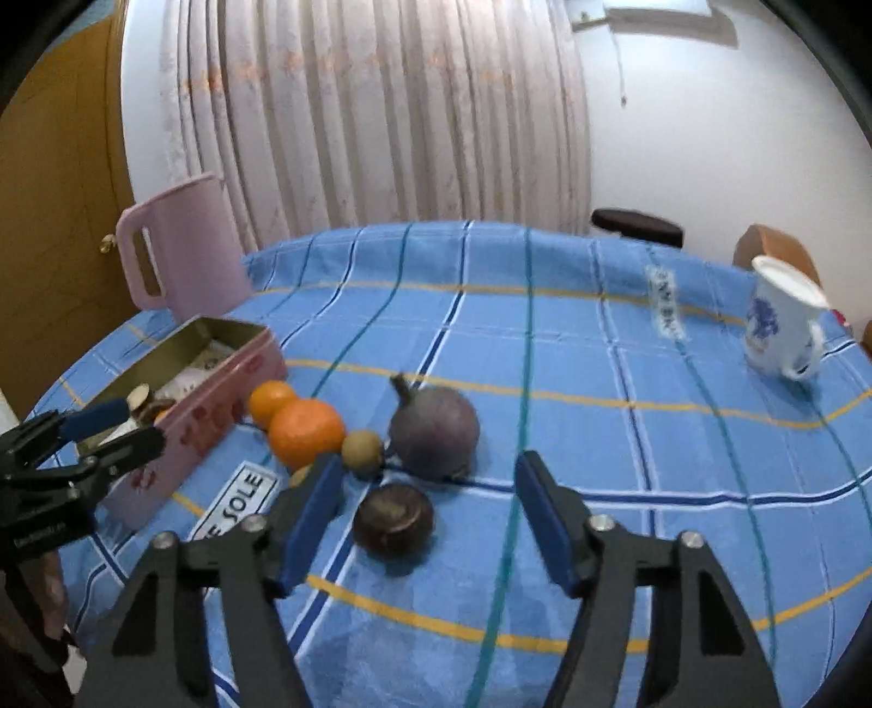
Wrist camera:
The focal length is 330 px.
Scanning the image from right to left, is the dark purple fruit at (434, 428) passed before the tall pink jug?
yes
Starting at the camera, which would the arm touch after the shorter straight move, the orange at (307, 428) or the tall pink jug?
the orange
Answer true or false: the dark purple fruit at (434, 428) is to the right of the tall pink jug.
true
Moving at the same steady speed straight from the camera, which could the gripper reach first, the tall pink jug or the dark purple fruit at (434, 428)?
the dark purple fruit
If you read the image row by row starting at the bottom edge, which of the tall pink jug or the orange at (307, 428) comes up first?
the orange
If each object's y is its pixel distance from the top edge of the image, which is farther from zero, the orange at (307, 428) or the tall pink jug?
the orange
